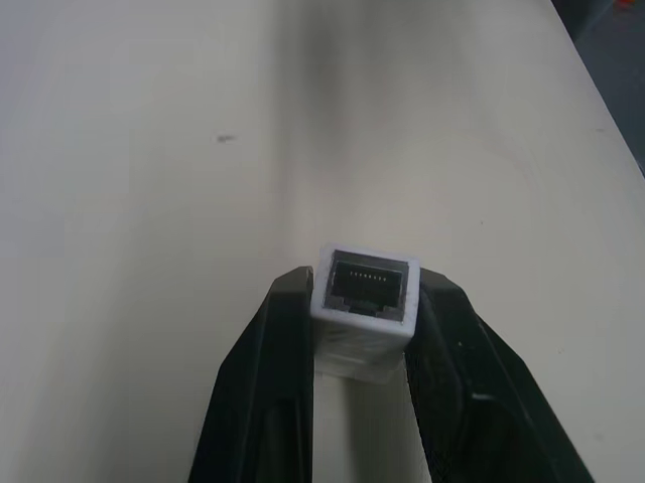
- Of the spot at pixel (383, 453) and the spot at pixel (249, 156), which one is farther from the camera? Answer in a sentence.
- I'd go with the spot at pixel (249, 156).
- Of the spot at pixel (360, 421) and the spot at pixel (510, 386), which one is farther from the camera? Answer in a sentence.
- I'd go with the spot at pixel (360, 421).
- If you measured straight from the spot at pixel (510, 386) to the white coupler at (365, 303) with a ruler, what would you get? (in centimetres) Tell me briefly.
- About 2.8cm, straight-line.
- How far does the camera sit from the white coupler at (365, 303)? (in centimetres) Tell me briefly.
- Approximately 7.7cm.
